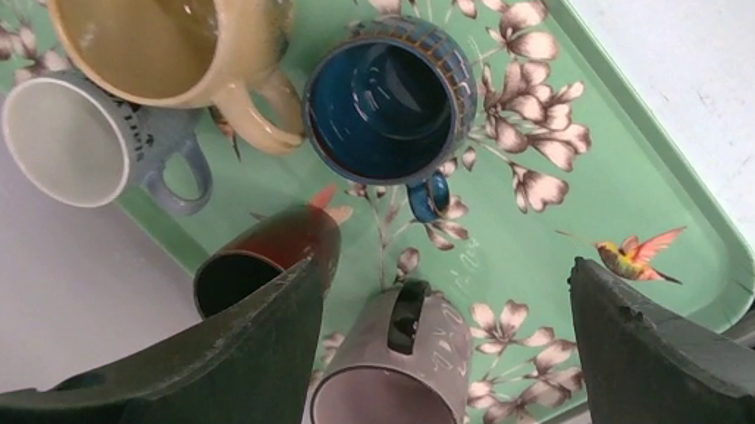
Along the tool's pointing axis, how far past the tip is the green flowered tray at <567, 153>?
approximately 152 mm
What's the camera's distance to the tan mug at <172, 0>?
approximately 311 mm
How much do the fingers need to go left or right to get in line with the handle at <175, 204>?
left 149 mm
how far is the handle at <175, 204> in front of gripper along the direction its pointing
approximately 116 mm
How far forward is the dark blue mug at <391, 99>, measured from the fingertips along where the gripper points?
approximately 178 mm
teleop check: sideways distance from claw to the tan mug at <172, 0>?
left 150 mm
Before grasping the green flowered tray, should you move the gripper right? Write 1 for yes and 0 for no.
1
